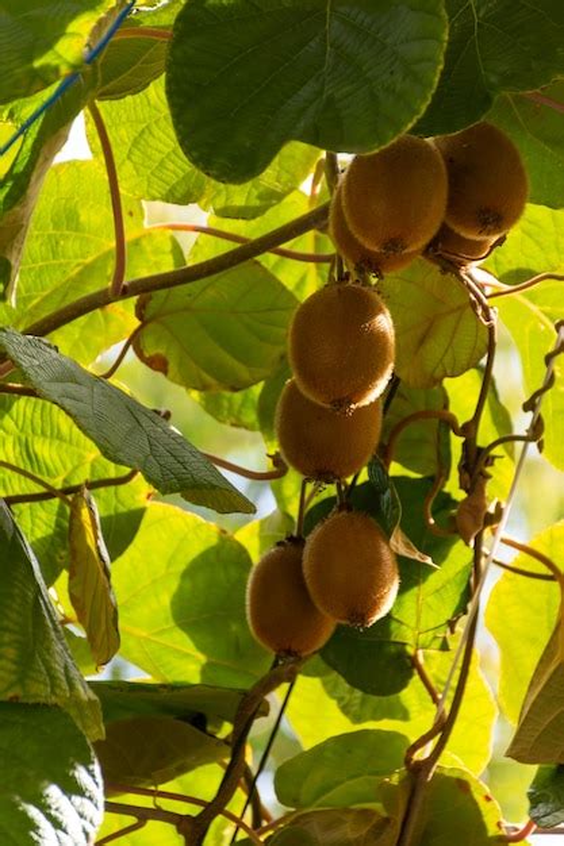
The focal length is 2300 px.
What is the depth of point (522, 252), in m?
1.416
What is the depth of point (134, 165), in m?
1.393
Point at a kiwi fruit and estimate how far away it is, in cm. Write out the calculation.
Pixel: (341, 346)
Edge pixels: (338, 407), (344, 283)
Span in pixels = √((344 - 338)² + (407 - 283)²) = 124 px
Real span ≈ 6.2 cm
Distance from the camera = focal length × real span / span in pixels = 2300 × 6.2 / 124 = 115.0 cm
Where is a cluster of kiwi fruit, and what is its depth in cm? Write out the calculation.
Pixel: (361, 362)
Edge pixels: (280, 654), (442, 135)
Span in pixels = √((442 - 280)² + (654 - 135)²) = 544 px
Real span ≈ 27.5 cm
Distance from the camera = focal length × real span / span in pixels = 2300 × 27.5 / 544 = 116.3 cm
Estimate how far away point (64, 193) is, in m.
1.487
